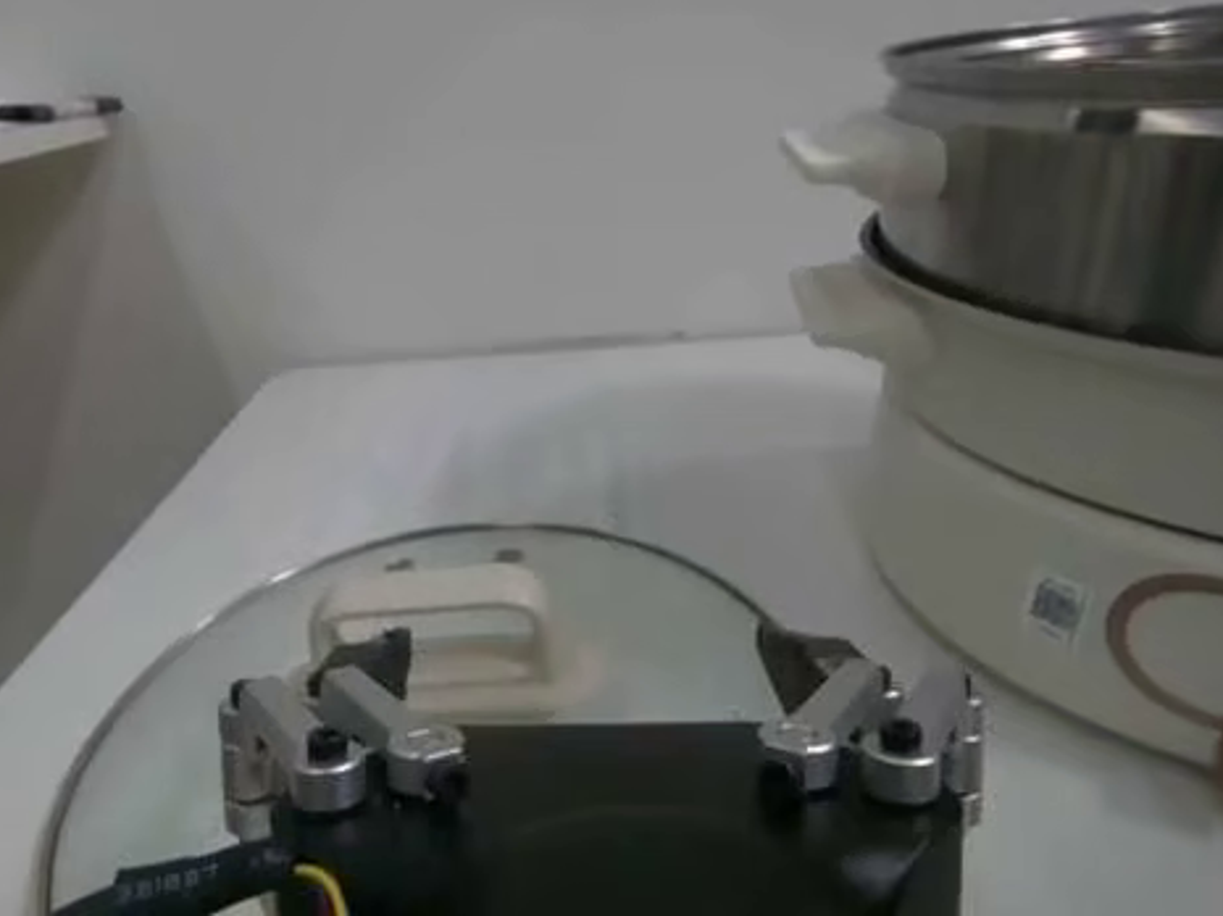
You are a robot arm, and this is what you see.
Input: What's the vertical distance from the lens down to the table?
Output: 244 mm
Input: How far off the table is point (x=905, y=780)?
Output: 141 mm
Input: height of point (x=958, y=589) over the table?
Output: 35 mm
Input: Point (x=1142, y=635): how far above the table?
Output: 53 mm
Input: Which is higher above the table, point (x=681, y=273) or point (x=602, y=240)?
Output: Point (x=602, y=240)
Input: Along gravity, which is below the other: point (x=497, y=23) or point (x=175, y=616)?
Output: Point (x=175, y=616)
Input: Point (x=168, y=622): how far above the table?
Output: 0 mm
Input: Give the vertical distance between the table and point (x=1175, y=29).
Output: 209 mm
